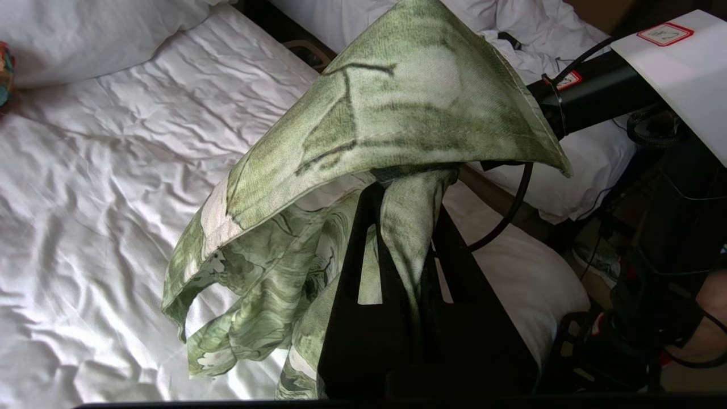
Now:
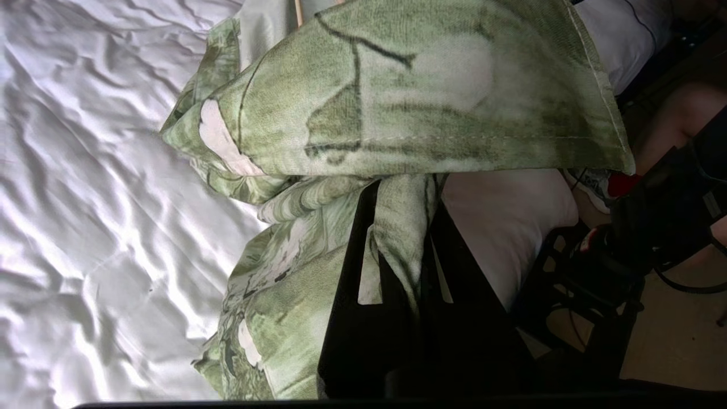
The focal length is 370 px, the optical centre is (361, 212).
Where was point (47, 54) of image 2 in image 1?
[139, 182]
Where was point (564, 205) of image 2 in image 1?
[574, 293]
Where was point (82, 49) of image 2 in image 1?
[164, 176]
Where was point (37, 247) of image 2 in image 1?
[124, 342]
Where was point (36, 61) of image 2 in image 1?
[131, 188]
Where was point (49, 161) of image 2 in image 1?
[136, 267]
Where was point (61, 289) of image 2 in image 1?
[140, 379]
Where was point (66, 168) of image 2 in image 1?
[149, 273]
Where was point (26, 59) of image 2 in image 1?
[124, 187]
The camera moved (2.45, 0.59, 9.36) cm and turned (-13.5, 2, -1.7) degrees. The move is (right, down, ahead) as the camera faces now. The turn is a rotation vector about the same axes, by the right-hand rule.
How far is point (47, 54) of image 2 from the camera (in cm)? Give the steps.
Same point in image 1: (139, 182)
Lens distortion: small
Without the rotation = (139, 182) rotated by (13.5, -2, 1.7) degrees = (111, 82)
Shift in x = 111 − 47 = 64 px
Pixels from centre = 111 − 361 = -250 px
Depth = (focal length × move right − pixels from centre × move ahead) ÷ shift = (370 × 2.45 − (-250) × 9.36) ÷ 64 = (906.5 − (-2340)) ÷ 64 = 3246.5 ÷ 64 = 50.7 cm
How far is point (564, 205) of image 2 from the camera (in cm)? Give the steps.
Same point in image 1: (574, 293)
Lens distortion: small
Without the rotation = (574, 293) rotated by (13.5, -2, 1.7) degrees = (551, 210)
Shift in x = 551 − 564 = -13 px
Pixels from centre = 551 − 361 = 190 px
Depth = (focal length × move right − pixels from centre × move ahead) ÷ shift = (370 × 2.45 − 190 × 9.36) ÷ (-13) = (906.5 − 1778.4) ÷ (-13) = -871.9 ÷ (-13) = 67.1 cm
